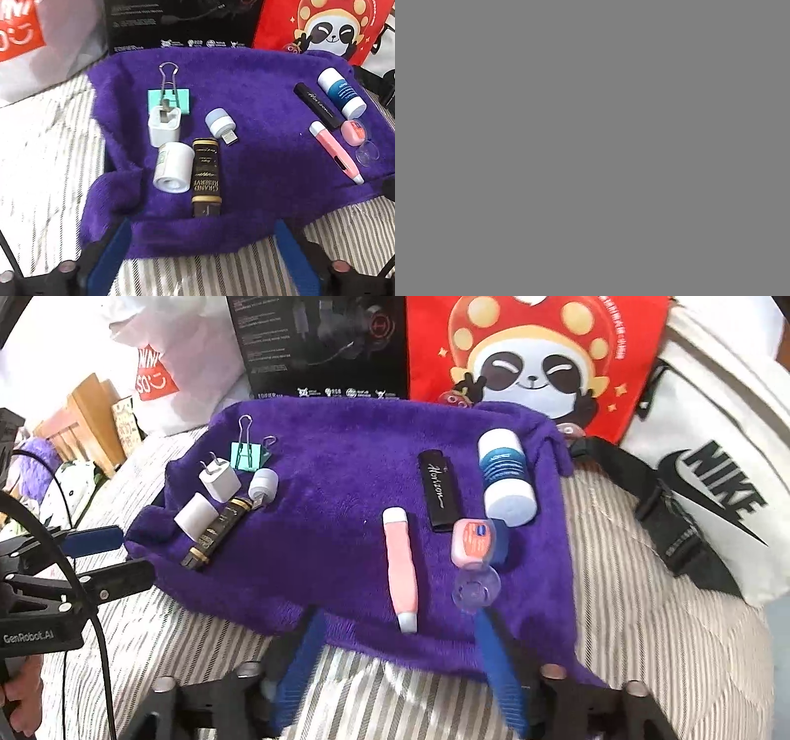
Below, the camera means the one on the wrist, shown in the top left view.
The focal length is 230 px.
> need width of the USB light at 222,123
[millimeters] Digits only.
23
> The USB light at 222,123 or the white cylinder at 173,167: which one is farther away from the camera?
USB light
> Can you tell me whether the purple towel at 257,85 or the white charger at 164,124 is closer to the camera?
white charger
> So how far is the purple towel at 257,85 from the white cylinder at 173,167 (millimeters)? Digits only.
173
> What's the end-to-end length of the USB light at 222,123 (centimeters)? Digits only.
3.5
